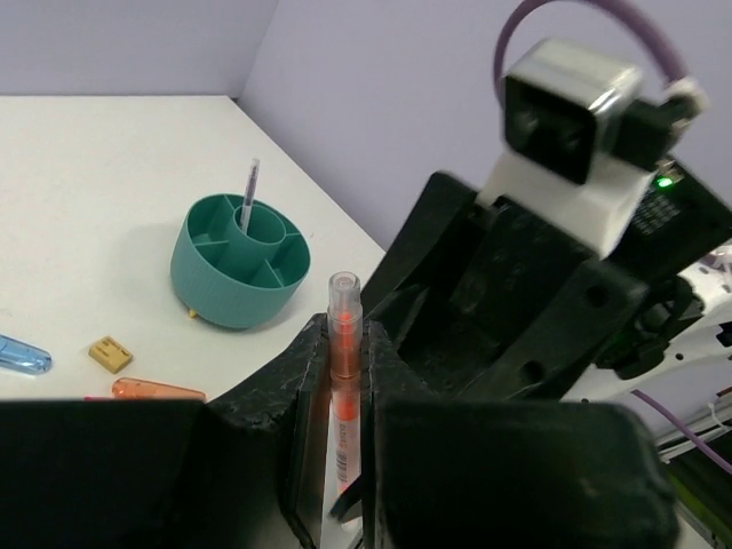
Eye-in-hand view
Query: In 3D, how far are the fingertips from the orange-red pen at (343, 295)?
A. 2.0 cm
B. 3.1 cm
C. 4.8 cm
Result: A
